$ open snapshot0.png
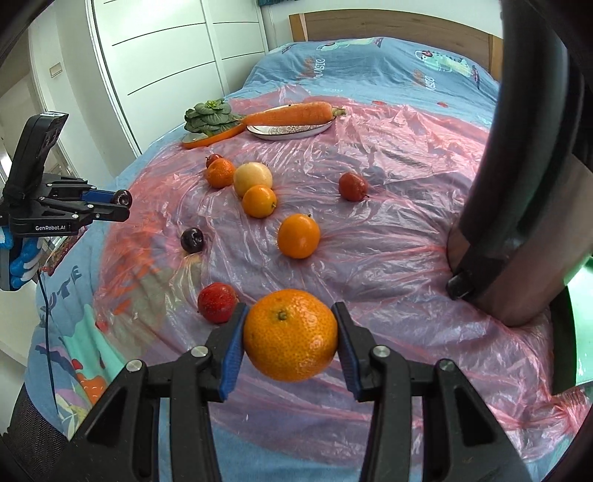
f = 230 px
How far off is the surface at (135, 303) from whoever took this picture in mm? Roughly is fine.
The surface at (135, 303) sits about 205 millimeters away.

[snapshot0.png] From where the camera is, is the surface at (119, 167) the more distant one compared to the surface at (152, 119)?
yes

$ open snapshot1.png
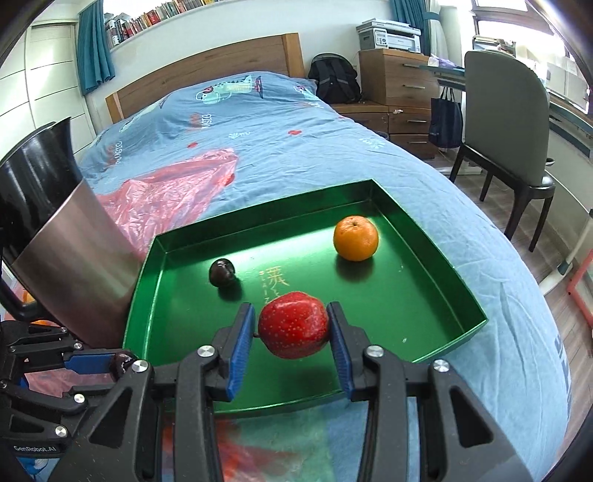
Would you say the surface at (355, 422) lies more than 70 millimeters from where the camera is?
yes

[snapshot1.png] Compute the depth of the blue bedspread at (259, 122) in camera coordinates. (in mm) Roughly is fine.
Approximately 764 millimeters.

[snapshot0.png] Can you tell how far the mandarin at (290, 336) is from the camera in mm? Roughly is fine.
About 87 millimeters from the camera.

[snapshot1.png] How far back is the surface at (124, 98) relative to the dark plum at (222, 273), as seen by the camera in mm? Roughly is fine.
929 millimeters.

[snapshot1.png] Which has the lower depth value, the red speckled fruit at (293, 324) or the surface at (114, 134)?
The red speckled fruit at (293, 324) is closer to the camera.

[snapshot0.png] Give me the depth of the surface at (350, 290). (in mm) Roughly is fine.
It's roughly 178 millimeters from the lens.

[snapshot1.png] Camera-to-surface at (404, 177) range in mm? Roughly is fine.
Approximately 322 millimeters.

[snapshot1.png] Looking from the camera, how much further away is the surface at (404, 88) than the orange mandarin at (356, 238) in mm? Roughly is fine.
Roughly 901 millimeters farther from the camera.

